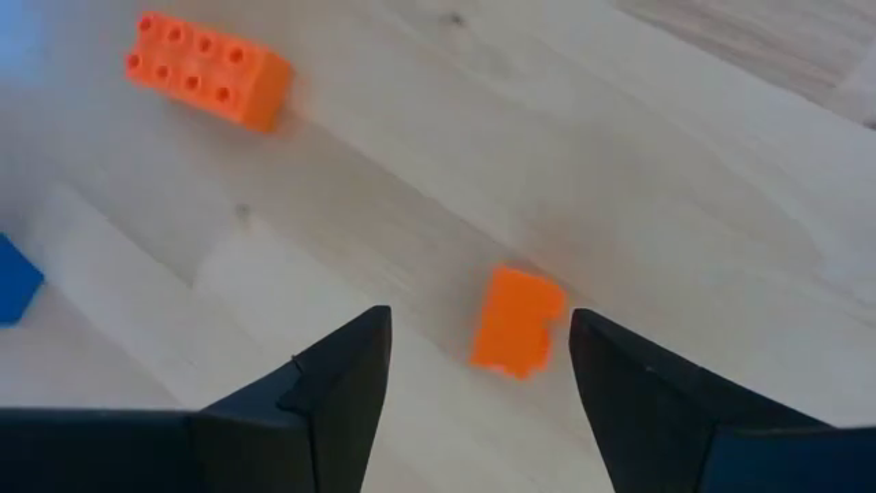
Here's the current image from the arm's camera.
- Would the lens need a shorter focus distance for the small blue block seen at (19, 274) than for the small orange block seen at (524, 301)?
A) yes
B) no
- B)
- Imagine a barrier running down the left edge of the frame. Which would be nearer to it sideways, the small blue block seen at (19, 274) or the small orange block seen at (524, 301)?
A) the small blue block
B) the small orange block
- A)
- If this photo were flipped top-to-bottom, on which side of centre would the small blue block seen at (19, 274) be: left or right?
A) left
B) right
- A)
